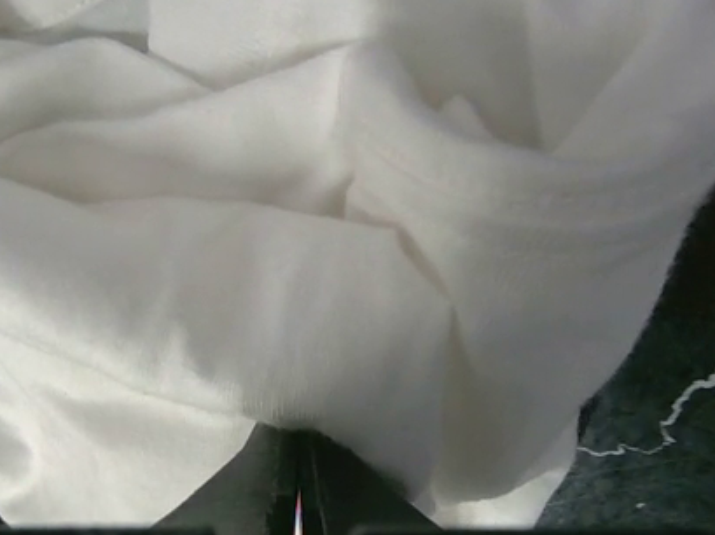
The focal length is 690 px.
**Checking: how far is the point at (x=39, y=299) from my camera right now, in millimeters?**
It's 120 millimeters away.

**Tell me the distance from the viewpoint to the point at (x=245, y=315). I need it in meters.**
About 0.110 meters from the camera.

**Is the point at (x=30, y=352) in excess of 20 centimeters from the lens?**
No

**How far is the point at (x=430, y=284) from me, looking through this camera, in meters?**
The point at (x=430, y=284) sits about 0.104 meters away.

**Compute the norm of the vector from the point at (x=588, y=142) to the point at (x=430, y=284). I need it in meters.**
0.029 meters or so.

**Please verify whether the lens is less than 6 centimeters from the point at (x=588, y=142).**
No

